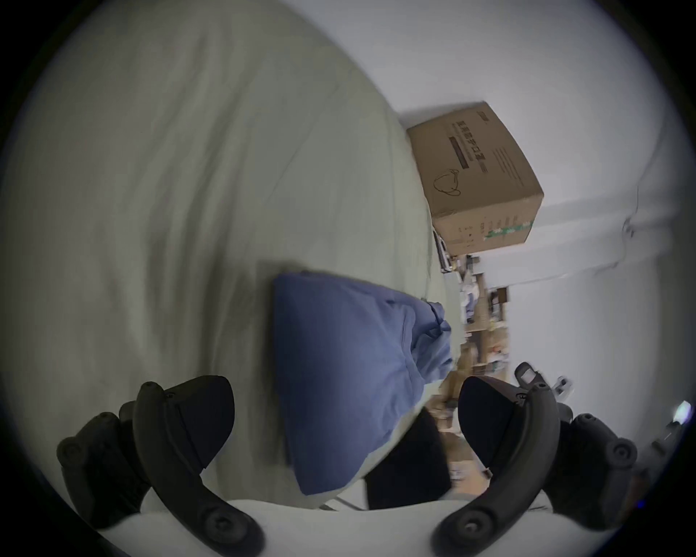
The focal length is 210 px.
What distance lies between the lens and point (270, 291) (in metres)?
0.134

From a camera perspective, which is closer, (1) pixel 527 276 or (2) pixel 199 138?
(2) pixel 199 138

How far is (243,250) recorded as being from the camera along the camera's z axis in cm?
12.1

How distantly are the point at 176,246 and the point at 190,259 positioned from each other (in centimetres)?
1.1

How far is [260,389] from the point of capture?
0.368 ft

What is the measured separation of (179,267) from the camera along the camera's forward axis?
0.085 m

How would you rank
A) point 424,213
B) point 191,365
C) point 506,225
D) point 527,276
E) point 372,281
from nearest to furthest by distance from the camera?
point 191,365 < point 372,281 < point 424,213 < point 506,225 < point 527,276

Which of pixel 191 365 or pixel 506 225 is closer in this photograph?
pixel 191 365

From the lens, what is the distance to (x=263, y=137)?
0.143m

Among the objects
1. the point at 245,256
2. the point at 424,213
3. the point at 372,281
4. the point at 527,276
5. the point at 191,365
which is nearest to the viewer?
the point at 191,365

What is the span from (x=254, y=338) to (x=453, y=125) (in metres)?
1.167

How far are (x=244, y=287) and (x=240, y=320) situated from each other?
21mm

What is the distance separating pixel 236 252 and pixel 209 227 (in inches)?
0.91

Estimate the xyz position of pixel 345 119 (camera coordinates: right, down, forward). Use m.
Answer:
(-0.005, -0.274, 0.284)

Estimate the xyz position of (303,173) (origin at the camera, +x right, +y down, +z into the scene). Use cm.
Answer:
(-4.3, -10.2, 18.0)

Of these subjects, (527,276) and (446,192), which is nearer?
(446,192)

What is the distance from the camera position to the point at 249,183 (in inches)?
5.08

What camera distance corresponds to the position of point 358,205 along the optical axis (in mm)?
259

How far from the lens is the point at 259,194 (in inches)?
5.33

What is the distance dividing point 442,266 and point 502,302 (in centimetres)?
229.6

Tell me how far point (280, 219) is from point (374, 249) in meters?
0.151

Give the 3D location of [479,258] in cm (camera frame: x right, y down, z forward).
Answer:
(187.6, -30.8, 256.1)

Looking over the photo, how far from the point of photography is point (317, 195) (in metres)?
0.192
